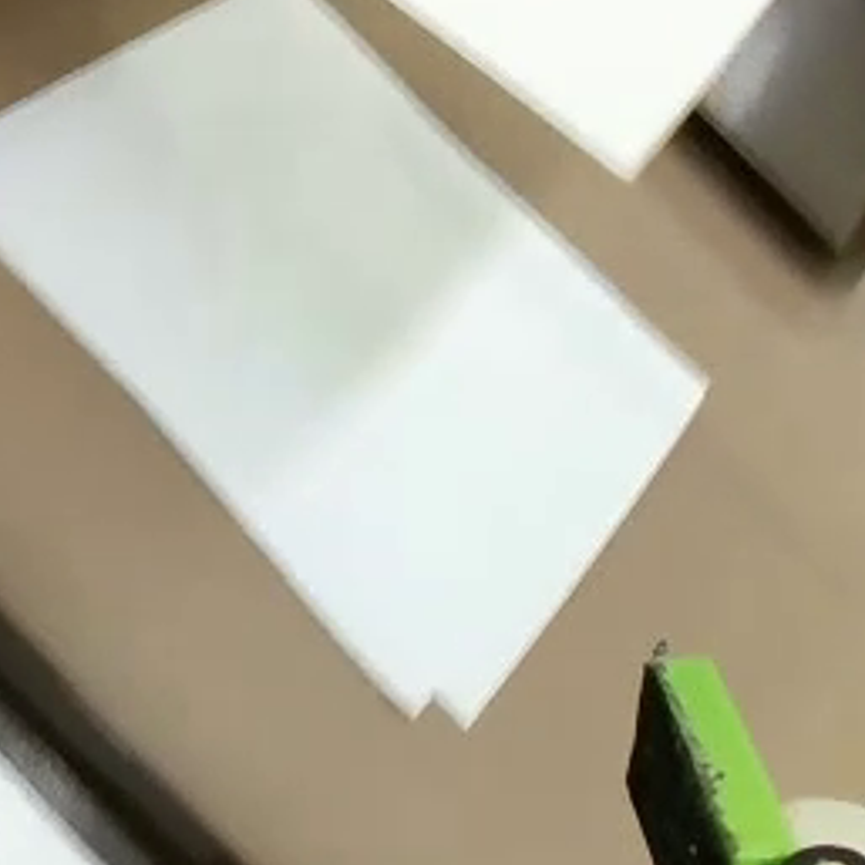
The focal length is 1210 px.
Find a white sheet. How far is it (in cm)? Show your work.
Pixel: (419, 395)
Edges: (81, 73), (581, 572)
Apparent size = sqrt((581 - 81)^2 + (572 - 73)^2) = 706 px
Real size ≈ 31.1 cm
Distance from the camera = focal length * real size / apparent size = 1210 * 31.1 / 706 = 53.3 cm
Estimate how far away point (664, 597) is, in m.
0.52
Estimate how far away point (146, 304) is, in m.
0.49
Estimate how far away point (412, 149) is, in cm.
57.0
